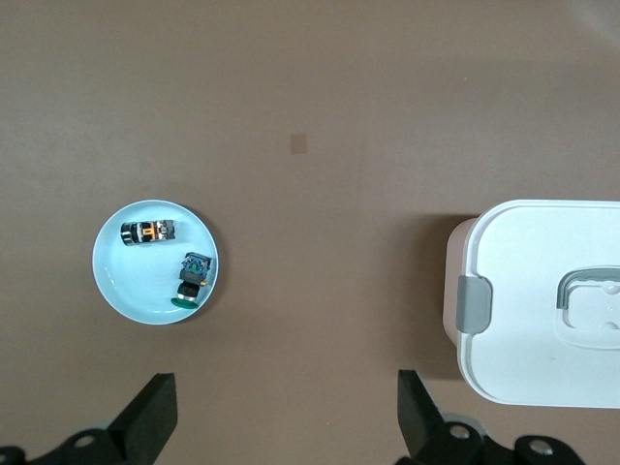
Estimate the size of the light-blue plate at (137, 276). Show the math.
True span ≈ 18.4 cm
Opposite edges: (92, 262), (218, 262)
Apparent span = 218 - 92 = 126 px
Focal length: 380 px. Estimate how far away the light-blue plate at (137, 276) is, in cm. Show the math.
Depth = focal length × true span / apparent span = 380 × 18.4 / 126 = 55.5 cm
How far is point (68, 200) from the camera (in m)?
0.563
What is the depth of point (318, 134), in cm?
55.5
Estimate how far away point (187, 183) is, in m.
0.561
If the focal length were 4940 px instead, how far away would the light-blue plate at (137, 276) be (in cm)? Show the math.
Depth = focal length × true span / apparent span = 4940 × 18.4 / 126 = 721.4 cm
